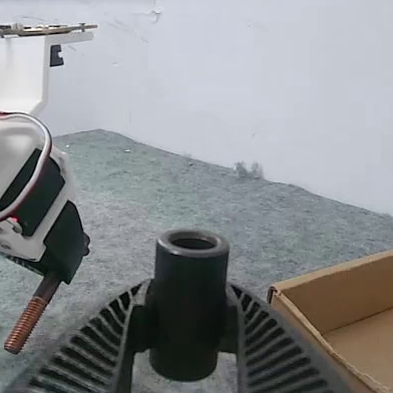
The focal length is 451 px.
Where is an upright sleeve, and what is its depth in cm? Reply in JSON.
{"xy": [189, 260], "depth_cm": 10.7}
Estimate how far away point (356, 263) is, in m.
0.273
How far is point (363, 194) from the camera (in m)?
0.518
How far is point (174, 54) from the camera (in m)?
0.649
